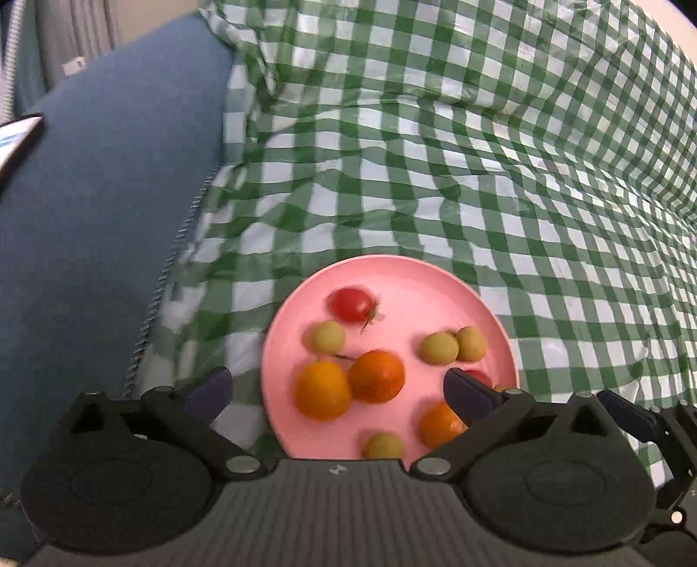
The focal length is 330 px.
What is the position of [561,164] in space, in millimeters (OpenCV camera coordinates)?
(421, -242, 474)

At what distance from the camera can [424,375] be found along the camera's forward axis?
246 millimetres

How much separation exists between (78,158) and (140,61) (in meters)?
0.15

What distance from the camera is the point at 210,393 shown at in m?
0.11

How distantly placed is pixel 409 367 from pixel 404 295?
6.3 centimetres

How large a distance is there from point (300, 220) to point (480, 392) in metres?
0.25

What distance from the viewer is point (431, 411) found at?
21.7cm

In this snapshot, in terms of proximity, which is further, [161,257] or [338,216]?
[338,216]

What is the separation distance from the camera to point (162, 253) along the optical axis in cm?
22.3

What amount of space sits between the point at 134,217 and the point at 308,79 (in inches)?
13.99

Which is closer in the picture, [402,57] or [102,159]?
[102,159]

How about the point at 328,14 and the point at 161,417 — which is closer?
the point at 161,417

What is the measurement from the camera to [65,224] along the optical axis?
0.13 metres

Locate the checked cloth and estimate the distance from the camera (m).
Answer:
(479,174), 0.407 m

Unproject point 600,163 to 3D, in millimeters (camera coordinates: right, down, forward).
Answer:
(589, -290, 509)

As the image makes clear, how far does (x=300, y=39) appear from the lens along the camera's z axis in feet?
1.16

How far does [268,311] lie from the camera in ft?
0.83

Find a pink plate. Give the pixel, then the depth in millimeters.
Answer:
(435, 284), 279 millimeters

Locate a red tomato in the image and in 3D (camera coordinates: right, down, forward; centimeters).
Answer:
(350, 304), at (0.8, 0.9, 25.0)

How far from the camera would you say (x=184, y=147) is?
0.741 ft

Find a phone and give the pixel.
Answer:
(17,139)

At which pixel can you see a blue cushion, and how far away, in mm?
[96,217], 146 mm
